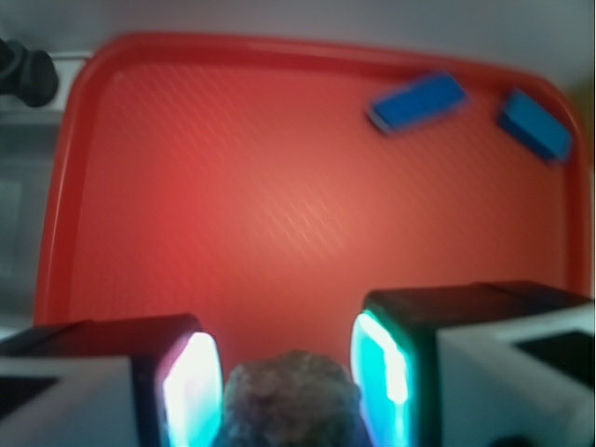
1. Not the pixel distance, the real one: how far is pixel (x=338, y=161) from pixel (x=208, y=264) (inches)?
My estimate is 4.7 inches.
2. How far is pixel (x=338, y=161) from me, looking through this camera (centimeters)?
About 22.4 centimeters from the camera.
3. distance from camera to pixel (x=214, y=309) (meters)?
0.210 meters from the camera.
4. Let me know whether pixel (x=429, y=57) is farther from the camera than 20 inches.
nope
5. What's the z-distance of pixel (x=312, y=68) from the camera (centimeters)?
Pixel (x=312, y=68) sits about 23.1 centimeters away.
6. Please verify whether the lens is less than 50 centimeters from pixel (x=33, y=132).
yep
